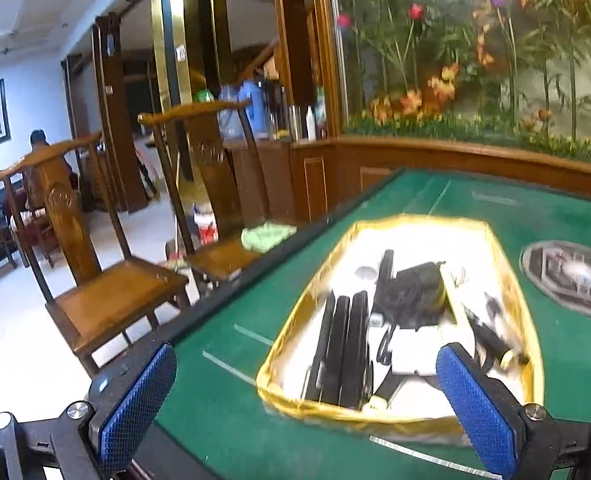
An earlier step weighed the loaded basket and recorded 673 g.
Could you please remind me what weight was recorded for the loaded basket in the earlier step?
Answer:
The recorded weight of the loaded basket was 673 g.
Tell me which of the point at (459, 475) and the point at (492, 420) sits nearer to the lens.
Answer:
The point at (492, 420).
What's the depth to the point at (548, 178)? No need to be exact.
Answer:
101cm.
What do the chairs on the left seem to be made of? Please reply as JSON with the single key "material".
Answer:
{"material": "wood"}
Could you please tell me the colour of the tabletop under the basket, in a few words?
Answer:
Dark green
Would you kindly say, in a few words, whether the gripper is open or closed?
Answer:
It is open
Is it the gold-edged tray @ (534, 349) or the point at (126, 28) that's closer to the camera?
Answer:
The gold-edged tray @ (534, 349).
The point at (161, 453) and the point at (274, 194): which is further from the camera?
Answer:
The point at (274, 194).
